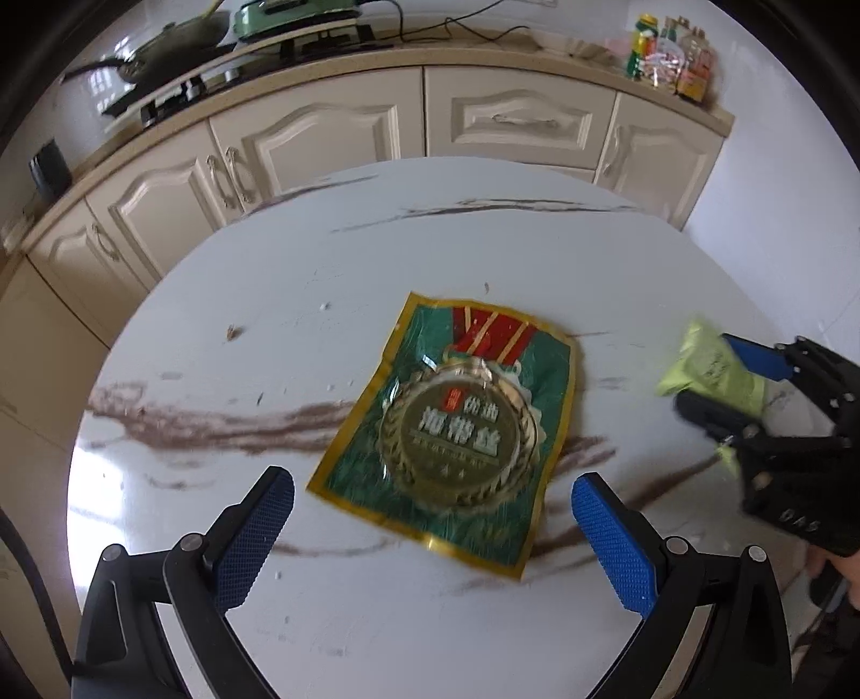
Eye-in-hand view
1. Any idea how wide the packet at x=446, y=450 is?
0.113m
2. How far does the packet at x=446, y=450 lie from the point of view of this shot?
0.179m
